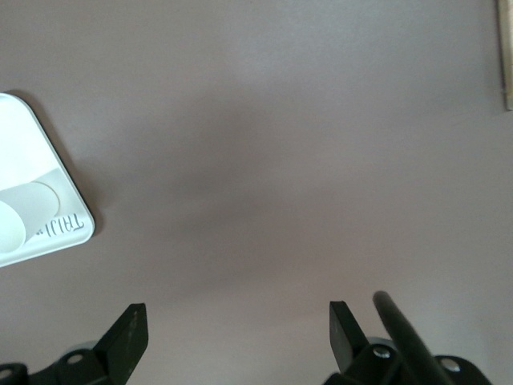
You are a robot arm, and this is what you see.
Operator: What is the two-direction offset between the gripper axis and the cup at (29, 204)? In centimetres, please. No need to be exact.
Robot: Left by 27 centimetres, up by 2 centimetres.
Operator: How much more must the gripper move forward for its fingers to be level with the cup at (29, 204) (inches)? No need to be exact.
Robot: About 9 inches.
